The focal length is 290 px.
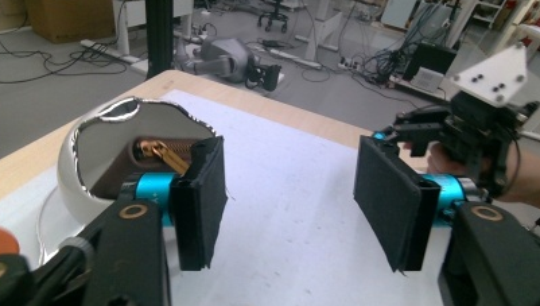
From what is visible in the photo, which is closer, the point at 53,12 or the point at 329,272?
the point at 329,272

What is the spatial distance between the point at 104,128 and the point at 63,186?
0.055 m

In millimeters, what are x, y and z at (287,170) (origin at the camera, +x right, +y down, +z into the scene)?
(24, 24, 409)

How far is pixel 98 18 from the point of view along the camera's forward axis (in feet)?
6.916

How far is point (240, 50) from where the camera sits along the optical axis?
6.049 ft

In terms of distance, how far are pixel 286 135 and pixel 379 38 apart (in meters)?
3.428

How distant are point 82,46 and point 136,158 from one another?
7.591ft

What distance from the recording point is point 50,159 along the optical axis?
1.163 ft

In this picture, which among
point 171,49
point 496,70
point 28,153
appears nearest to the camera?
point 496,70

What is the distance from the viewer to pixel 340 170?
1.415ft

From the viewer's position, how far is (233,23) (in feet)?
10.123

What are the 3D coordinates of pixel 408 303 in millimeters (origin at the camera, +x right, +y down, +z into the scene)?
(133, 145, 280)

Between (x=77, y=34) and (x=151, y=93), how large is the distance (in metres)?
2.037

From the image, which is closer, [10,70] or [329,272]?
[329,272]

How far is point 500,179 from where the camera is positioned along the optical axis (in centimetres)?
26.8

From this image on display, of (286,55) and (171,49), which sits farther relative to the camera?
(286,55)

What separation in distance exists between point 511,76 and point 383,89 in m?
2.322

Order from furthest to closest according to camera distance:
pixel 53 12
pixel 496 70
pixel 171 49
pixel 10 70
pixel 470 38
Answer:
pixel 470 38 → pixel 53 12 → pixel 10 70 → pixel 171 49 → pixel 496 70

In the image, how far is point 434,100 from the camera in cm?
243.8

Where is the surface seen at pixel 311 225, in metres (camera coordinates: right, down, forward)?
(0.048, 0.084, 0.337)

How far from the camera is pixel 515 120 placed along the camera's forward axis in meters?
0.271

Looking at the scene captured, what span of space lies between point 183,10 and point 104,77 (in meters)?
0.848

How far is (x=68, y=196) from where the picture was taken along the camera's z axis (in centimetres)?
21.0
